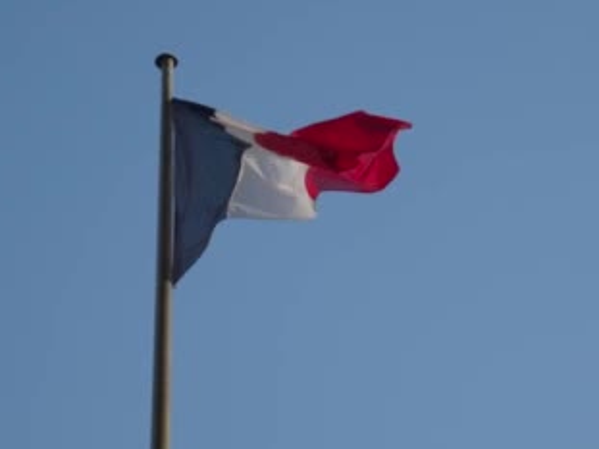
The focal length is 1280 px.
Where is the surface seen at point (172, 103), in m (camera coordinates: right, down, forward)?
(-1.45, -1.38, 14.68)

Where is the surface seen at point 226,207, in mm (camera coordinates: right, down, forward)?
(-865, -206, 15240)

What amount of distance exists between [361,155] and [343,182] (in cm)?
41

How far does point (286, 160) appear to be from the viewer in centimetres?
1590

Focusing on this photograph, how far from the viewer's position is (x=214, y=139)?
15.3 metres

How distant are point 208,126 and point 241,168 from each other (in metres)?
0.69

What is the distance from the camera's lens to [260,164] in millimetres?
15640

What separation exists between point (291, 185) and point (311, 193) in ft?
1.15

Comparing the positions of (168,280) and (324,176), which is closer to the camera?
(168,280)

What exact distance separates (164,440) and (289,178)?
472 centimetres

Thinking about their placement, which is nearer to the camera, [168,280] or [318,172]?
[168,280]

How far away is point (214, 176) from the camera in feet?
50.0

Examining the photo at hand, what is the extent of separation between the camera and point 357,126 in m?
16.3

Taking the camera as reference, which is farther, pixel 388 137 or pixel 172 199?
pixel 388 137

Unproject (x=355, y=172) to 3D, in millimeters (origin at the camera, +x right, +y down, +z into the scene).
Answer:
(713, -665, 16338)

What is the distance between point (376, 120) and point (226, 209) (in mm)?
2445

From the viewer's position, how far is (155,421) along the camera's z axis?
12374 mm

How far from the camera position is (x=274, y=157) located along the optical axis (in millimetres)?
15745

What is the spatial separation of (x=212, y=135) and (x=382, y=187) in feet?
8.53

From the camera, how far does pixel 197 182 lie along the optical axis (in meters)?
15.1

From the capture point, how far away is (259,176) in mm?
15621
